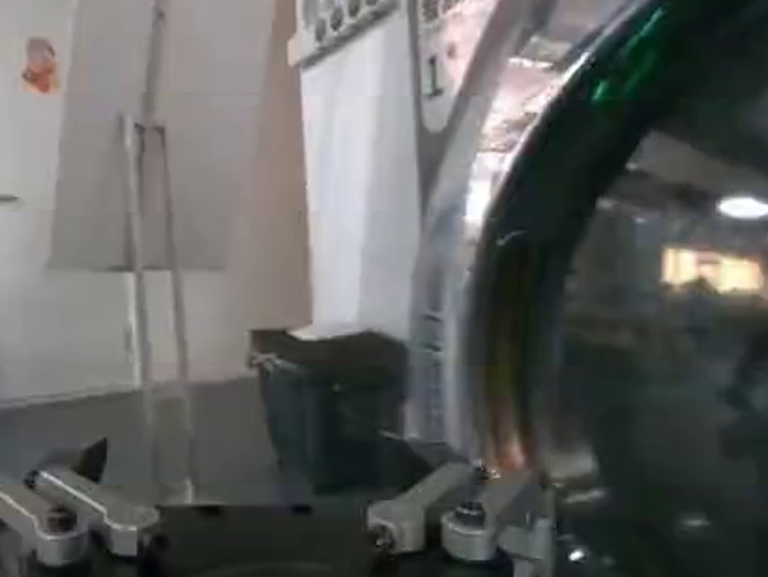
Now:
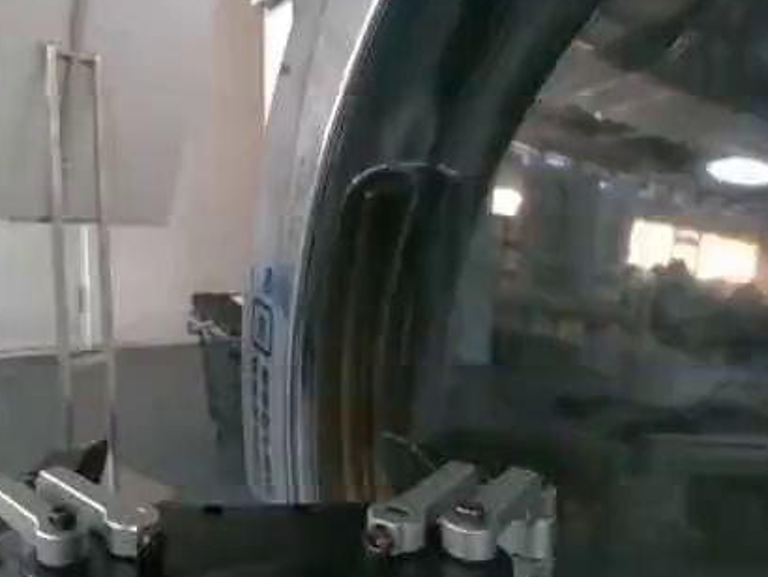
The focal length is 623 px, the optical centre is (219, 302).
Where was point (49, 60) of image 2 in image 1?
[127, 130]
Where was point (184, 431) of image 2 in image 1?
[244, 458]
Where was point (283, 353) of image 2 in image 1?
[454, 342]
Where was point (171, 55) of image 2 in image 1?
[227, 117]
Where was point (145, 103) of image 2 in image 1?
[206, 161]
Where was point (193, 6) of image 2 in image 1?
[245, 74]
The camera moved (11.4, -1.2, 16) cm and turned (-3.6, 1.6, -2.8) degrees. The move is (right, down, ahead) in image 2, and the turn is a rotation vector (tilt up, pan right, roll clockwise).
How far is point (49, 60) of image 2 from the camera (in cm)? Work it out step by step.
Same point in image 1: (127, 130)
Lens distortion: small
With the camera's turn undone = (127, 130) rotated by (3.6, -1.6, 2.8) degrees = (117, 81)
Disparity in x = 117 - 49 = 68 px
Pixels from centre = 117 - 219 = -102 px
Depth = (focal length × move right - pixels from centre × move ahead) / disparity = (623 × 11.4 - (-102) × 16) / 68 = (7102.2 - (-1632)) / 68 = 8734.2 / 68 = 128.4 cm
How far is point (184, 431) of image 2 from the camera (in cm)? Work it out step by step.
Same point in image 1: (244, 458)
Lens distortion: small
With the camera's turn undone = (244, 458) rotated by (3.6, -1.6, 2.8) degrees = (220, 418)
Disparity in x = 220 - 184 = 36 px
Pixels from centre = 220 - 219 = 1 px
Depth = (focal length × move right - pixels from centre × move ahead) / disparity = (623 × 11.4 - 1 × 16) / 36 = (7102.2 - 16) / 36 = 7086.2 / 36 = 196.8 cm
